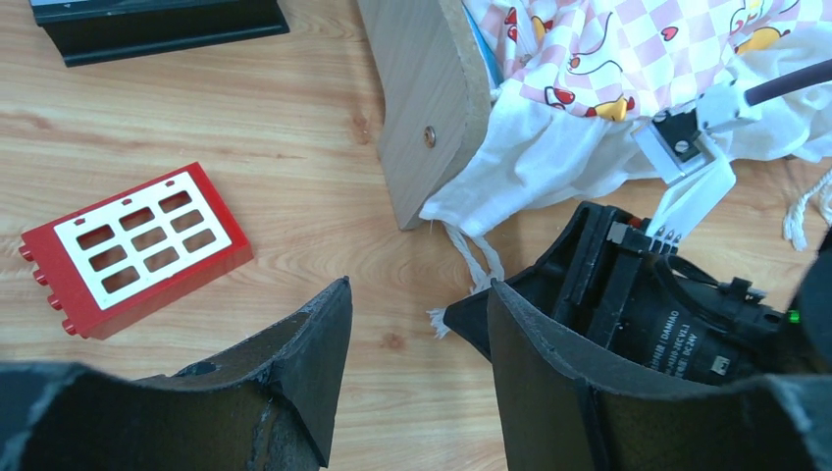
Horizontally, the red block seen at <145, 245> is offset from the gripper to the left.
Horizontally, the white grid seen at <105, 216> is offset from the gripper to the left.
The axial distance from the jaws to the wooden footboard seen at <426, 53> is 14.1 cm.
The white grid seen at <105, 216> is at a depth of 23.4 cm.
